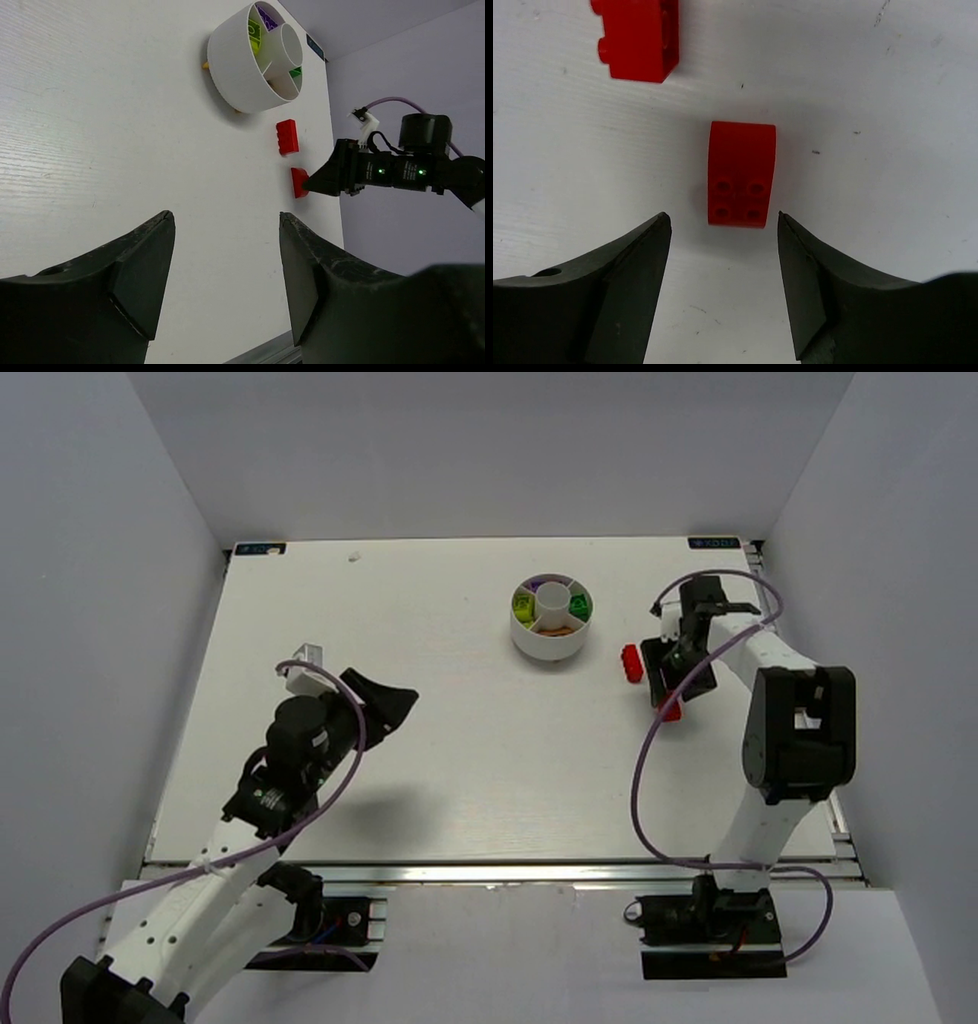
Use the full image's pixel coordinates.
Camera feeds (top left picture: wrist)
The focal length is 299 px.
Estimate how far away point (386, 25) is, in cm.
77.0
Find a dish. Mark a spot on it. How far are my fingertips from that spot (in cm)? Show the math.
Where the fingertips would meet: pixel (226, 218), depth ~ 14.9 cm
Dish: pixel (239, 72), depth ~ 40.4 cm
Ahead = object depth - fingertip depth = 40.4 - 14.9 = 25.5 cm
Right of the fingertips ~ 1.0 cm
Down from the fingertips ~ -17.0 cm
Straight-line distance = sqrt(ahead**2 + right**2 + down**2) = sqrt(25.5**2 + 1.0**2 + (-17.0)**2) = 30.7 cm
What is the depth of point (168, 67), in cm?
39.6
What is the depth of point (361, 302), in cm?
4.9
